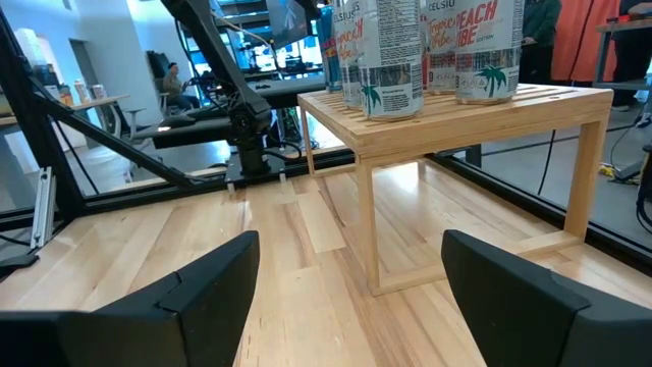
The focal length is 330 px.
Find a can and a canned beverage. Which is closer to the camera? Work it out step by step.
Can: pixel (490, 18), depth ≈ 28.4 cm
Canned beverage: pixel (440, 14), depth ≈ 36.7 cm
Compare the depths: 28.4 < 36.7
Answer: can
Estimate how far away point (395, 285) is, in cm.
33.8
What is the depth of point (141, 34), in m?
4.181
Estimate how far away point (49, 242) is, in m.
0.563
